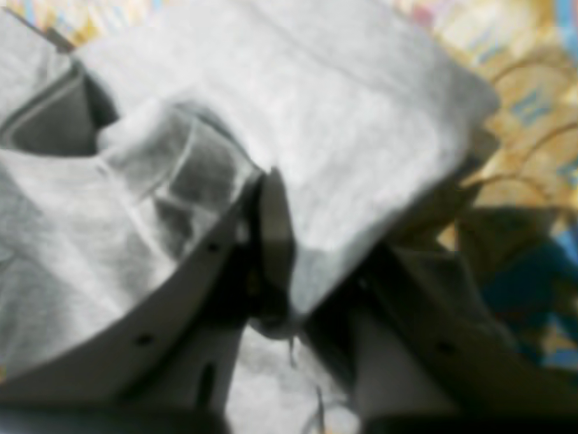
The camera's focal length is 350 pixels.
### What's the camera's distance to pixel (566,155)?
12.6 centimetres

### How far off is pixel (493,229) from whoever took this picture?
13.5 centimetres

### What's the z-distance of pixel (573,294) from the camera?
13.1 centimetres

### What's the depth to pixel (477,44)?
12.8 centimetres

### How far is pixel (566,285) from where the picture was taken?
13.1 centimetres

